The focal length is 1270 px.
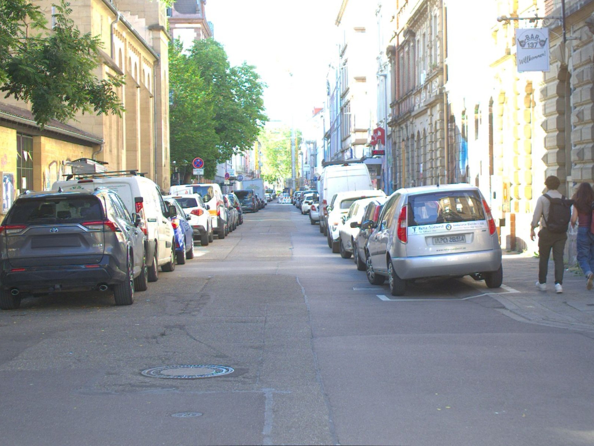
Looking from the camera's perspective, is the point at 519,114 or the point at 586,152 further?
the point at 519,114

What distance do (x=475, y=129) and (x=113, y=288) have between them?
23142 mm

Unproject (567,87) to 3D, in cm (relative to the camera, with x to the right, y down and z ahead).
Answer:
(534, -266, 2509)

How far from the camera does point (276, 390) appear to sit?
9.77 meters

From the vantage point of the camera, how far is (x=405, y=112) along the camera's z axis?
60256 millimetres

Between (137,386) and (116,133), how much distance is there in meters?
37.6

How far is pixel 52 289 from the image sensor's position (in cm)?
1727

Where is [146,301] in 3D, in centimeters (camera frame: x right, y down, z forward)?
(-216, 112, 1824)

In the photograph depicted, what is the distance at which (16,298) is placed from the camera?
1762 centimetres

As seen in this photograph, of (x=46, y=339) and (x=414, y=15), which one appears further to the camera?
(x=414, y=15)

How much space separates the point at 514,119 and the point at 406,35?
92.0ft

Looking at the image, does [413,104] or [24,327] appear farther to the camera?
[413,104]

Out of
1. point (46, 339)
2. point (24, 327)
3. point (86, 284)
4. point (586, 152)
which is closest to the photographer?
point (46, 339)

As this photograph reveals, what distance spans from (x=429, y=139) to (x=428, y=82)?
2.26 m

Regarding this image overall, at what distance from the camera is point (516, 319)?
50.4 feet

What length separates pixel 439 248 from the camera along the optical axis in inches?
736

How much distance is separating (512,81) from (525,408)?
2238 cm

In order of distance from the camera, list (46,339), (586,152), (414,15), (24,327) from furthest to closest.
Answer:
1. (414,15)
2. (586,152)
3. (24,327)
4. (46,339)

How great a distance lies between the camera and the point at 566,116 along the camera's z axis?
25.4m

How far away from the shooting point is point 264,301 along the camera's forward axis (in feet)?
59.7

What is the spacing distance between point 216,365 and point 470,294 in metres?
8.45

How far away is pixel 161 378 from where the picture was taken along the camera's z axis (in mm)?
10689

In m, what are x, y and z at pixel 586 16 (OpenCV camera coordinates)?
(5.10, -3.60, 22.41)
